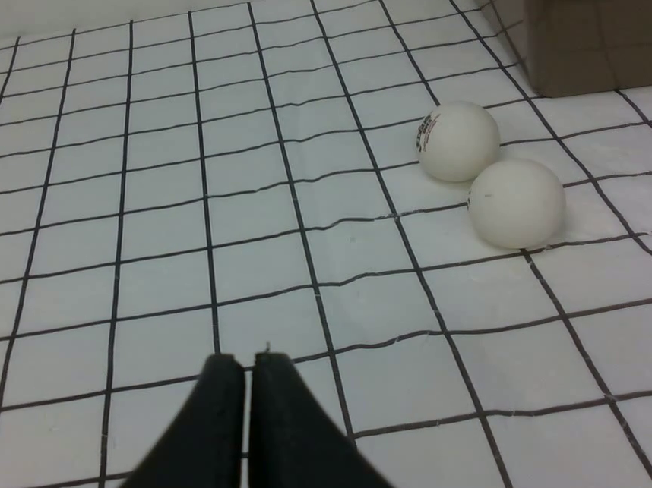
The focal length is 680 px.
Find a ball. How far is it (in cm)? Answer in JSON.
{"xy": [518, 203], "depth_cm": 31.2}
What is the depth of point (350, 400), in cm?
28.1
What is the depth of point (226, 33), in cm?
52.9
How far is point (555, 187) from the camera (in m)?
0.32
